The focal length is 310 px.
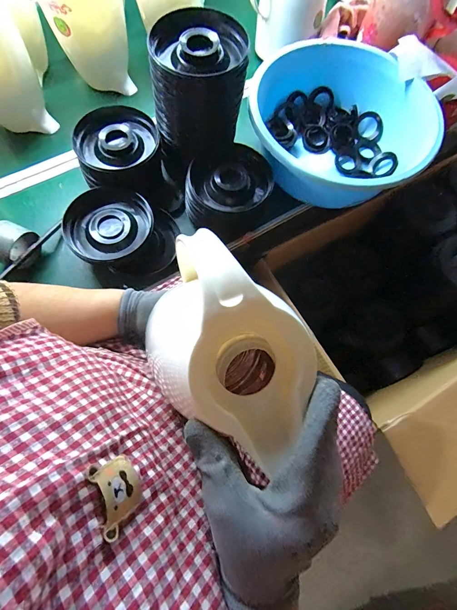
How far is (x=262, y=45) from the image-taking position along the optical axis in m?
0.79

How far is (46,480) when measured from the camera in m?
0.17

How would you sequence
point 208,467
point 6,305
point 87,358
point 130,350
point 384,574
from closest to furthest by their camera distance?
1. point 208,467
2. point 87,358
3. point 6,305
4. point 130,350
5. point 384,574

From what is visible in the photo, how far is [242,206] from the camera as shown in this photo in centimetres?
58.4

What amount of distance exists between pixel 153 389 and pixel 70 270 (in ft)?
1.35

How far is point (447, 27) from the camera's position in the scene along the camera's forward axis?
64.2 cm

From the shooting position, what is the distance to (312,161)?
0.68 m

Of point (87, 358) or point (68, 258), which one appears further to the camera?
point (68, 258)

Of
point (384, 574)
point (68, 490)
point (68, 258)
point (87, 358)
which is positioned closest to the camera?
point (68, 490)

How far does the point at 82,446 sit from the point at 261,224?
538mm

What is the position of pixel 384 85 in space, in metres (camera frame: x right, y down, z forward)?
(0.344, -0.484, 0.672)

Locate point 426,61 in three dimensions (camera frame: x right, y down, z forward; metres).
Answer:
(0.416, -0.513, 0.642)

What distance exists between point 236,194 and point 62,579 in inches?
21.75

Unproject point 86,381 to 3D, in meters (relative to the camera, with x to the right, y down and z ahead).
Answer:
(-0.119, 0.065, 0.257)

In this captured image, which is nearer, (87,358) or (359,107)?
(87,358)

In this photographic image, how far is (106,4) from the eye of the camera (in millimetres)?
596

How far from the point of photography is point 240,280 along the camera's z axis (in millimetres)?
219

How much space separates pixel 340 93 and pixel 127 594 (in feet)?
3.03

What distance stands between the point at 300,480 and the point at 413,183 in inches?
32.30

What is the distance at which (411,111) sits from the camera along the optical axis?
65.4 centimetres

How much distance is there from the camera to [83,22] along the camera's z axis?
615mm

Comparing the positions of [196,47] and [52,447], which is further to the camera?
[196,47]

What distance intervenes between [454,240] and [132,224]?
727 mm
